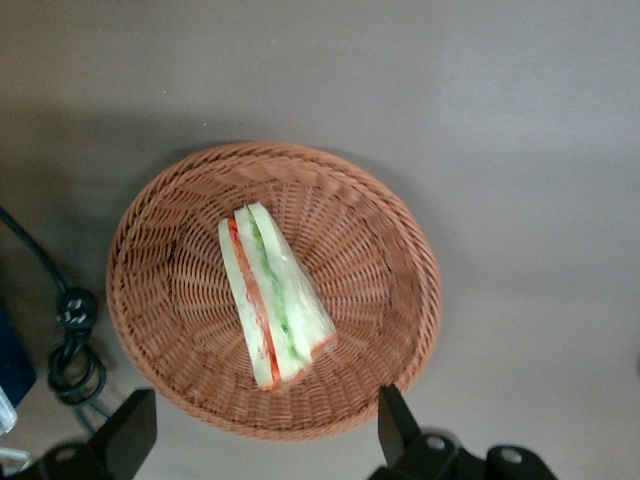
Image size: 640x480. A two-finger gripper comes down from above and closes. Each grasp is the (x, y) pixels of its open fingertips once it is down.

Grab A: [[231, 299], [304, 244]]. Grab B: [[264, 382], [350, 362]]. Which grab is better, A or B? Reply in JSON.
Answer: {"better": "A", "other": "slips"}

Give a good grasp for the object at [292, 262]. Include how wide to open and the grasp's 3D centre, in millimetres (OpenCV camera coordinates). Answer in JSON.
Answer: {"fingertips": [[233, 301], [325, 281]], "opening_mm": 86, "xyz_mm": [-39, 41, 345]}

